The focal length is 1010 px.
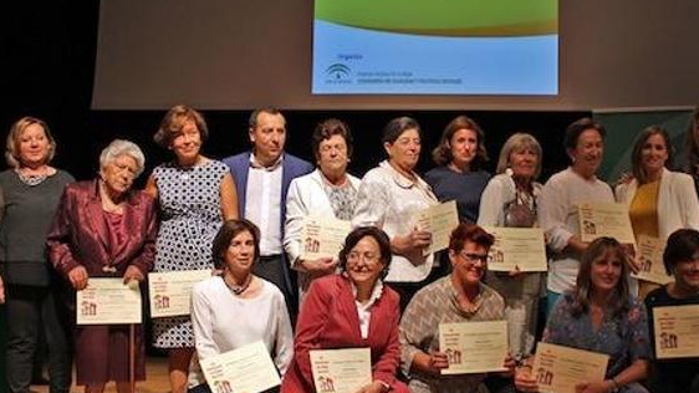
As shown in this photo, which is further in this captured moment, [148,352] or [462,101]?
[148,352]

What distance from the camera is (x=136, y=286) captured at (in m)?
4.35

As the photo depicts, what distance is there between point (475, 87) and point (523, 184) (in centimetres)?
139

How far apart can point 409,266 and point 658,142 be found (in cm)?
123

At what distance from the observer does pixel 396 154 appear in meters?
4.57

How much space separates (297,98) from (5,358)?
85.9 inches

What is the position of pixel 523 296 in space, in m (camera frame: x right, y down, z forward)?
(0.76, 0.44, 4.42)

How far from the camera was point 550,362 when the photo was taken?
4013mm

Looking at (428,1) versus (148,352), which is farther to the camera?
(148,352)

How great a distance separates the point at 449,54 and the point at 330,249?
6.33 ft

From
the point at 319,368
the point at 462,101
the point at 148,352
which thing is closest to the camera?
the point at 319,368

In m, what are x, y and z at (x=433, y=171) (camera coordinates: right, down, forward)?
(0.40, -0.12, 4.78)

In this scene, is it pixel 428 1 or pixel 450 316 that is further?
pixel 428 1

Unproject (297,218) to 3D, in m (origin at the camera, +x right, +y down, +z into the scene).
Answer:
(-0.23, 0.10, 4.45)

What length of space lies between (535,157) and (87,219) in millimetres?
1992

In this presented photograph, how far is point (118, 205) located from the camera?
4.44m

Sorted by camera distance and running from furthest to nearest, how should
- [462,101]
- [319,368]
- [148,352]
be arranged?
1. [148,352]
2. [462,101]
3. [319,368]

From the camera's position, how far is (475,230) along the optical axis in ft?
13.4

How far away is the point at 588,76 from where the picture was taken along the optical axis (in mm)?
5784

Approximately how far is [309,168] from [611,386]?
170 centimetres

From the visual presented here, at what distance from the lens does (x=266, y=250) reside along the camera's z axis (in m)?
4.59

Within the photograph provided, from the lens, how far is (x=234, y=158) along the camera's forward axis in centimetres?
469

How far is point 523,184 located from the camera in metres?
4.55
